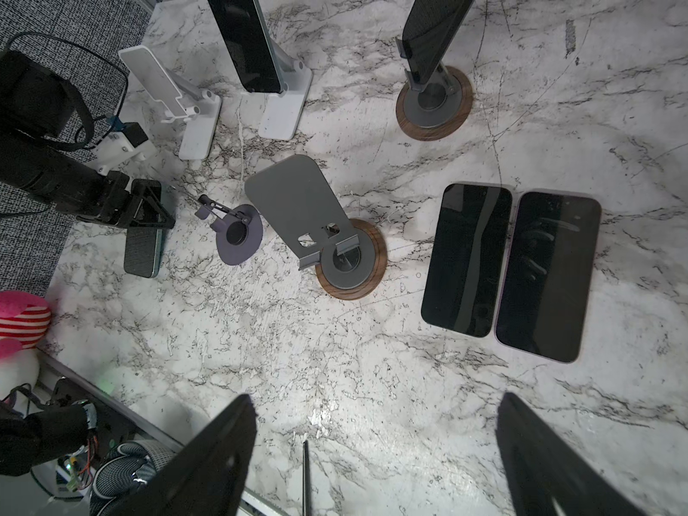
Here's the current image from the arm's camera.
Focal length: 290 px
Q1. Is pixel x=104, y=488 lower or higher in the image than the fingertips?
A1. Lower

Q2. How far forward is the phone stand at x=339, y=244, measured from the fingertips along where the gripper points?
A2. 20.7 centimetres

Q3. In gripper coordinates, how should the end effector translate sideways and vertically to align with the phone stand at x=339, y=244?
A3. Left by 4.0 centimetres; down by 4.0 centimetres

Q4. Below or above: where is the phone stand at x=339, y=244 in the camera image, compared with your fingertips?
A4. Above

